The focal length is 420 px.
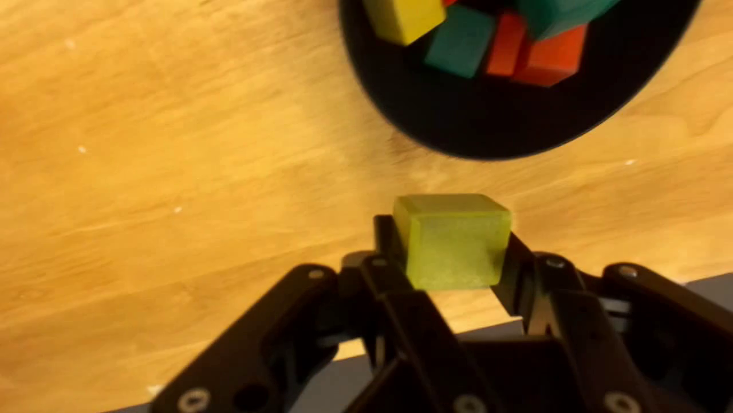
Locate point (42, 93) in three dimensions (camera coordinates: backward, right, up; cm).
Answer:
(-28.1, -21.8, 7.7)

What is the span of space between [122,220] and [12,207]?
0.082 metres

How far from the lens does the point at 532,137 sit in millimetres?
245

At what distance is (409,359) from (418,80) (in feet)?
0.699

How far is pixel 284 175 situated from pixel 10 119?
0.190 meters

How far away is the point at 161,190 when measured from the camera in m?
0.323

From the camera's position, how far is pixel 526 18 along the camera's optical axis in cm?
21.9

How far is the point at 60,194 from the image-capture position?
324mm

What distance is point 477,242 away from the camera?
14.0 centimetres

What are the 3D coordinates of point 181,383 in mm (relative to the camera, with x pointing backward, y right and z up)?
(-80, -36, -33)

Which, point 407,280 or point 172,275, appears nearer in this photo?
point 407,280

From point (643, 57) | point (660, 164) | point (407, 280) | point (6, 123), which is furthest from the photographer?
point (660, 164)

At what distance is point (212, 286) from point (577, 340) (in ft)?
1.143

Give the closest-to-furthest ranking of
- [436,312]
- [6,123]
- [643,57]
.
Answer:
[436,312] → [643,57] → [6,123]

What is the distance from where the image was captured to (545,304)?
10.2 cm

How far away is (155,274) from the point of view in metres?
0.370

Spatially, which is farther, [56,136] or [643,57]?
[56,136]

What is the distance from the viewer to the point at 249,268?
1.208ft

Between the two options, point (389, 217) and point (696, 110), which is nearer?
point (389, 217)

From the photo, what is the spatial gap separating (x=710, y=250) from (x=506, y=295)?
340 mm

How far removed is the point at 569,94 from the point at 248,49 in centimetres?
20.0

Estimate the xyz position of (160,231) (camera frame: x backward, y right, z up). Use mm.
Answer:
(-345, -171, -19)

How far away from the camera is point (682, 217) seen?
347 mm
